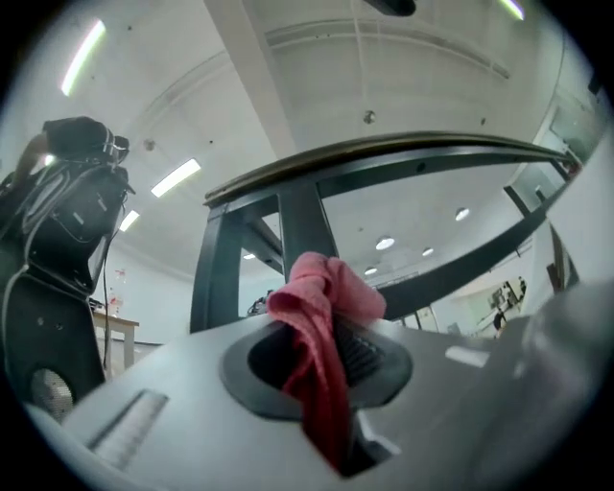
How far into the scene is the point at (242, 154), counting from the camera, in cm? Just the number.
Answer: 235.1
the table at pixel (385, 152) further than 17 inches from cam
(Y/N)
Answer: N
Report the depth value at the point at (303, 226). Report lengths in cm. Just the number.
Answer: 17.0
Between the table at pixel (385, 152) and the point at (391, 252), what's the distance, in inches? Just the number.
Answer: 253.9
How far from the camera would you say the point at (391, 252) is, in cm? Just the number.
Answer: 560.2
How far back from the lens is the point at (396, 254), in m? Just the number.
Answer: 5.587
